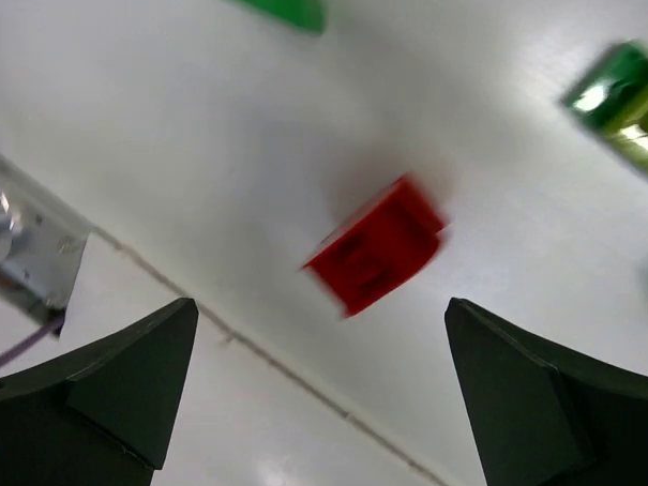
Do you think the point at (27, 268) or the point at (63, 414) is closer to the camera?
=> the point at (63, 414)
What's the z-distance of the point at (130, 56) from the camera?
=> about 0.245 meters
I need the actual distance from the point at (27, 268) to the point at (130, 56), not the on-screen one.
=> about 0.190 meters
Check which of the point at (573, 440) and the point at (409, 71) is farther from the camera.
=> the point at (409, 71)
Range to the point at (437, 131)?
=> about 0.205 meters
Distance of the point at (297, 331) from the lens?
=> about 0.281 meters
